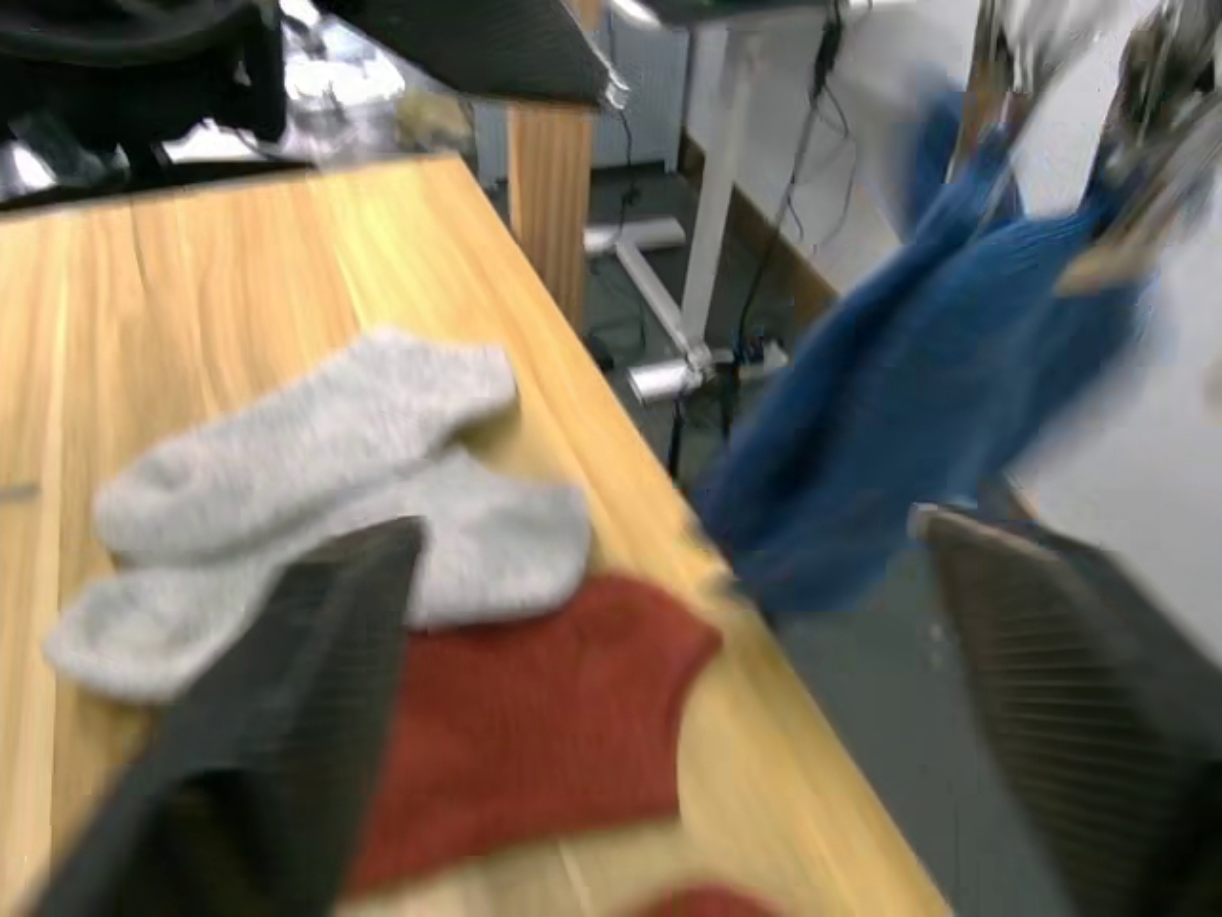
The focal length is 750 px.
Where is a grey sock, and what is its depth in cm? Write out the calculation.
Location: (226, 486)
Edge pixels: (110, 549), (486, 347)
Size in the image = sqrt((486 - 110)**2 + (549 - 347)**2) = 427 px
Physical size ~ 17.9 cm
Depth = focal length * physical size / size in the image = 750 * 17.9 / 427 = 31.4 cm
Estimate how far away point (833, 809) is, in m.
0.254
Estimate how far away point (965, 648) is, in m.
0.094
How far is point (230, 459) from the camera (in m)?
0.303
